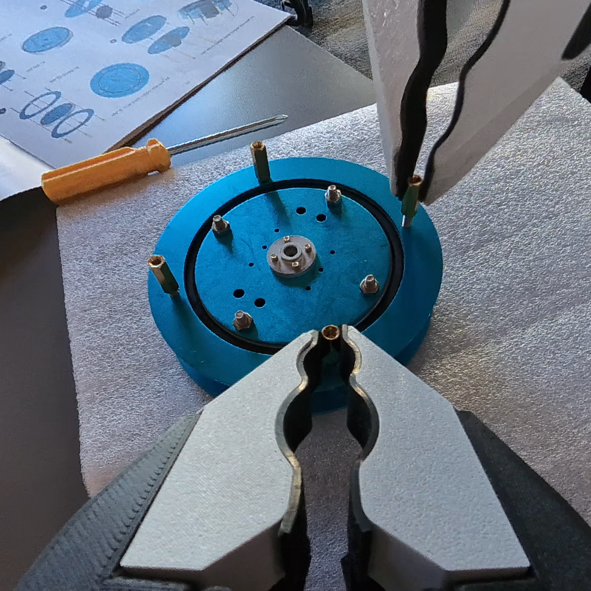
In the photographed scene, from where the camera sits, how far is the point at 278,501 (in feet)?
0.229

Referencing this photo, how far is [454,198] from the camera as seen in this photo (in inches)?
8.63

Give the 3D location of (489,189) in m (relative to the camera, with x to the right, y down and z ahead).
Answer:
(0.100, -0.051, 0.220)

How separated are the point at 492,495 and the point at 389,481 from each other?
1.9 cm

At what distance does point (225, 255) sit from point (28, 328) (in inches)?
4.22

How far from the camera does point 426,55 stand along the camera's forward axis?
5.42 inches

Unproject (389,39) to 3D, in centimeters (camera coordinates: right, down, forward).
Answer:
(3.0, -7.4, 14.0)

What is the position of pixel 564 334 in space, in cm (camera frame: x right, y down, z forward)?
(11.2, 1.7, 16.4)

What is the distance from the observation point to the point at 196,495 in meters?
0.073

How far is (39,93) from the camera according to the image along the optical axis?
33.1 cm

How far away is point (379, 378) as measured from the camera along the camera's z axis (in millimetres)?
103

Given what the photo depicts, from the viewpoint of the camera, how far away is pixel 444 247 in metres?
0.202

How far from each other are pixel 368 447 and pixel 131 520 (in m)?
0.050

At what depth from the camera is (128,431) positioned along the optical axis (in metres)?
0.170

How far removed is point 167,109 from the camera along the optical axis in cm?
31.0
